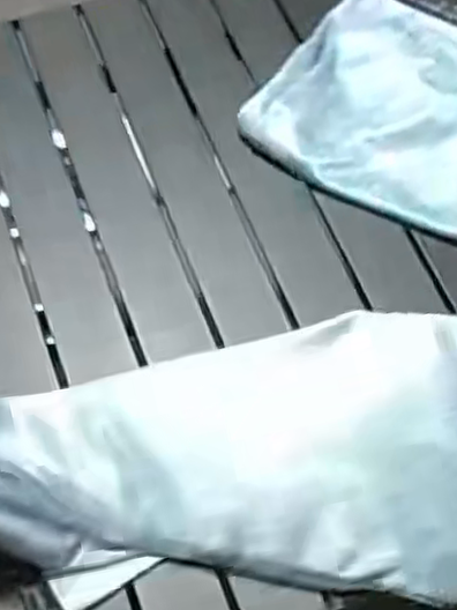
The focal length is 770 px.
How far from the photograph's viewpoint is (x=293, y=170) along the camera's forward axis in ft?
2.156

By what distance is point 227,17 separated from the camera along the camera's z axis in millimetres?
764

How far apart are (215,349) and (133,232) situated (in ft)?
0.409

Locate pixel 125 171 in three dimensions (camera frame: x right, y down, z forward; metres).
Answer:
(-0.084, -0.106, 0.669)

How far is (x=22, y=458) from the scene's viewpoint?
19.23 inches

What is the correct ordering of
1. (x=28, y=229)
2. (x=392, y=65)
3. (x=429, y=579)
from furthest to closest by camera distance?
(x=392, y=65), (x=28, y=229), (x=429, y=579)

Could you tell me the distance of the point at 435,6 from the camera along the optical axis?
2.438 feet

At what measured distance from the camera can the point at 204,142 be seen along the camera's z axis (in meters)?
0.683

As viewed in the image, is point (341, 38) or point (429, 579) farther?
point (341, 38)

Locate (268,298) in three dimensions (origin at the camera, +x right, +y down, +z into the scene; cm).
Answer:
(3.1, -0.3, 59.9)

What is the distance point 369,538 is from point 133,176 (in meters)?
0.360

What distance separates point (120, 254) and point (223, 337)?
0.364 ft

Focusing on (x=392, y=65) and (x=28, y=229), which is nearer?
(x=28, y=229)

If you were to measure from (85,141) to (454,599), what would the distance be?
46.9 cm

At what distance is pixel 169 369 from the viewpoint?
0.558 metres

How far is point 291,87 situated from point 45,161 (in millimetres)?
213

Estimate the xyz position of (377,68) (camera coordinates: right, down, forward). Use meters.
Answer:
(0.131, -0.201, 0.708)

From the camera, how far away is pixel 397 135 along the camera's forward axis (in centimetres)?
66.2

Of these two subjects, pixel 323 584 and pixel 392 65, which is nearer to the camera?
pixel 323 584

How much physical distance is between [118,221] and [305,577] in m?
0.321

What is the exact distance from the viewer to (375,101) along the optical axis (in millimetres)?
687

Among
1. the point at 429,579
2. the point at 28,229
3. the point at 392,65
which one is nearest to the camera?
the point at 429,579

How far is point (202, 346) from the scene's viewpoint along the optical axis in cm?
57.9
